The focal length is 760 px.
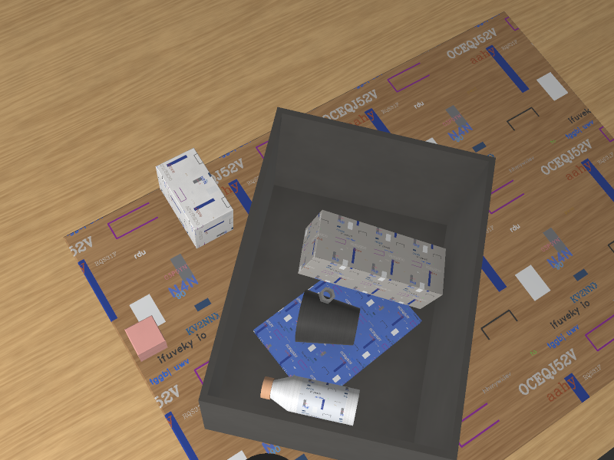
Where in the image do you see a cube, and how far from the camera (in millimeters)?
(146, 338), 1063 millimeters

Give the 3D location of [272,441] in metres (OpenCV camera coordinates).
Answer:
(-0.047, 0.289, 1.039)

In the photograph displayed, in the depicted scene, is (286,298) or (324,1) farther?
(324,1)

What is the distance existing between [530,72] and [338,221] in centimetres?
51.8

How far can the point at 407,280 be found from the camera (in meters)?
1.083

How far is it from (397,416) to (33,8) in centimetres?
166.4

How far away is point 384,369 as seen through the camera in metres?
1.117

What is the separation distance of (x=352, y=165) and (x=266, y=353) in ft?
0.989

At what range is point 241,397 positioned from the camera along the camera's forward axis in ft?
3.551

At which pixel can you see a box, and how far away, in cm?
[195, 198], 111.5 cm

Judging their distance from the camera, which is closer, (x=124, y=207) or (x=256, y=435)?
(x=256, y=435)

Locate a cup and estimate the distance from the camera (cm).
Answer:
(326, 321), 104.9 cm

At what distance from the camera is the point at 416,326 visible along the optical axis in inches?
45.14

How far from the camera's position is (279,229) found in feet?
3.895

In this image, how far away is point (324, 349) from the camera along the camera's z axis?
1108 mm

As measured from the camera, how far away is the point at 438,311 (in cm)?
112.1

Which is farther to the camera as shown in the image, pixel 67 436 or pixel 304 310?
pixel 67 436

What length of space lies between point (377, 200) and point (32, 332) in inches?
40.28

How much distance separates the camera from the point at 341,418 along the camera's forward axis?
1031mm

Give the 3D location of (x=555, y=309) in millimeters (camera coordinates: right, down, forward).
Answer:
(384, 123, 1181)
